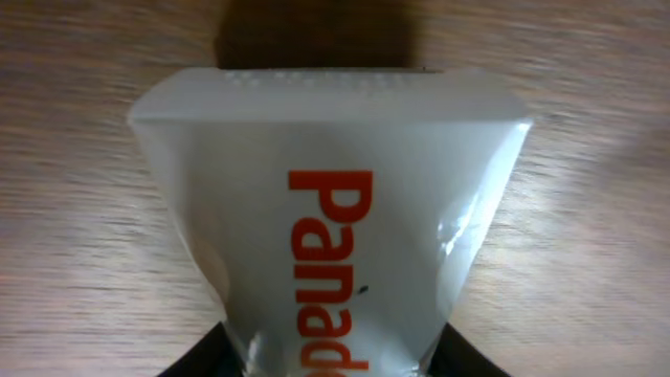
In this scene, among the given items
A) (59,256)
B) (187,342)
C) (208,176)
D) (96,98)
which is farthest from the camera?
(187,342)

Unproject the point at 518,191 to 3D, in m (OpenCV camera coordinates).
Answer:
(0.049, 0.000, 0.090)

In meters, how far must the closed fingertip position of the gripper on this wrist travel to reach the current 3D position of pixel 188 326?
0.05

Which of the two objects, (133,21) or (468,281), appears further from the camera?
(468,281)

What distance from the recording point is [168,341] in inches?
4.61

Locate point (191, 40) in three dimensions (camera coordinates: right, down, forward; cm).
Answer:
(-2.8, -2.9, 6.6)

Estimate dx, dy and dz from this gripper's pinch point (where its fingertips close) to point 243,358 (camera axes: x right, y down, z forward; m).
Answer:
(-0.017, 0.000, -0.028)

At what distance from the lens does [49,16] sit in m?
0.06

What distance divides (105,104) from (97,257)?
4.7 centimetres

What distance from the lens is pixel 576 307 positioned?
0.12 meters

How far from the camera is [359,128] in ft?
0.15

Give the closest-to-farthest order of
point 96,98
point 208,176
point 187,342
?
1. point 208,176
2. point 96,98
3. point 187,342

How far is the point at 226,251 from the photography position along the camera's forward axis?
0.06 meters

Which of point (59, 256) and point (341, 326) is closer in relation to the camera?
point (341, 326)

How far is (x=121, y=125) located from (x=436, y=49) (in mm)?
70

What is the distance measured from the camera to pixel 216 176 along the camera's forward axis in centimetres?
5.0

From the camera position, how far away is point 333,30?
66mm

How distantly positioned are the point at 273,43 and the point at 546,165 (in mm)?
73

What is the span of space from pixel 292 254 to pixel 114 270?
0.07 meters

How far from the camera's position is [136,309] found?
0.11m

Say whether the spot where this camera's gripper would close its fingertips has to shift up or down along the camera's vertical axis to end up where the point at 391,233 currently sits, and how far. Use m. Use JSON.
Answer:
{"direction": "up", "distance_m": 0.027}

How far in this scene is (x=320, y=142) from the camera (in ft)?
0.16

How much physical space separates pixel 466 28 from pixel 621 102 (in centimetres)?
4.3

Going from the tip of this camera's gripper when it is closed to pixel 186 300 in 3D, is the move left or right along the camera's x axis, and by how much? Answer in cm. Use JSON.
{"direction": "left", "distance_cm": 4.6}

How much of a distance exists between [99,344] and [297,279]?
0.10 metres

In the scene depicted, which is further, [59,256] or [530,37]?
[59,256]

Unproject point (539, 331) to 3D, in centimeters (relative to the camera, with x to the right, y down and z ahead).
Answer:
(7.6, 5.3, 12.6)
